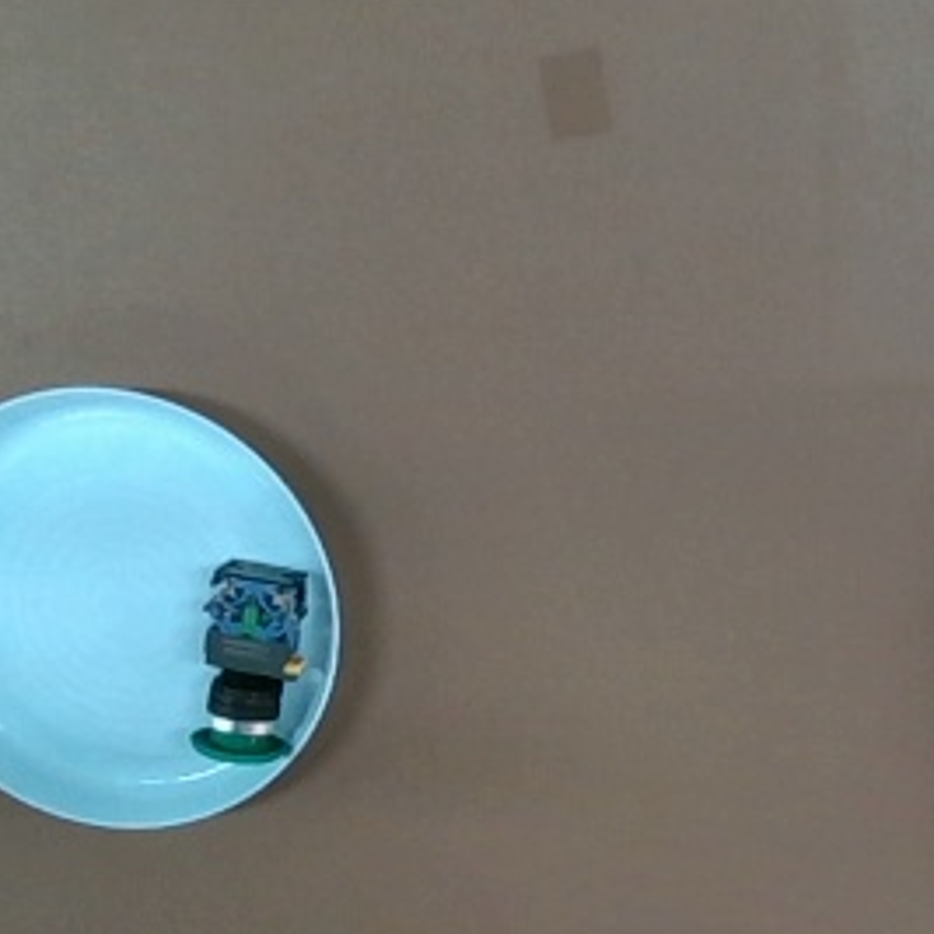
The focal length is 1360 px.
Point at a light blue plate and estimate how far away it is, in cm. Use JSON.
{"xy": [61, 536], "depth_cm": 55.3}
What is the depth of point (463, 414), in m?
0.542
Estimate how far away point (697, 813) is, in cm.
59.1
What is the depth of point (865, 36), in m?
0.501
